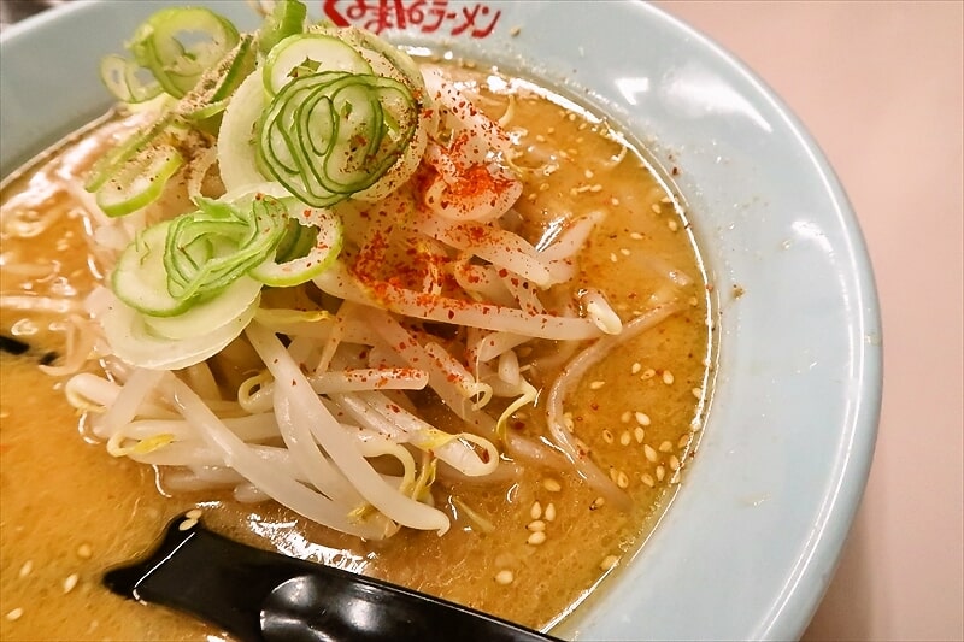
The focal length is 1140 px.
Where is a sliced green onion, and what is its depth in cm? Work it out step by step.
Pixel: (198, 254)
Edges: (117, 295), (286, 210)
Span in the image = sqrt((286 - 117)^2 + (295 - 210)^2) = 189 px
True span: about 3.7 cm
Distance from the camera = focal length * true span / span in the image = 1140 * 3.7 / 189 = 22.3 cm
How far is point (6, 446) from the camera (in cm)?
24.8
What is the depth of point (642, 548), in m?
0.22
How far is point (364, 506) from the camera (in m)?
0.23
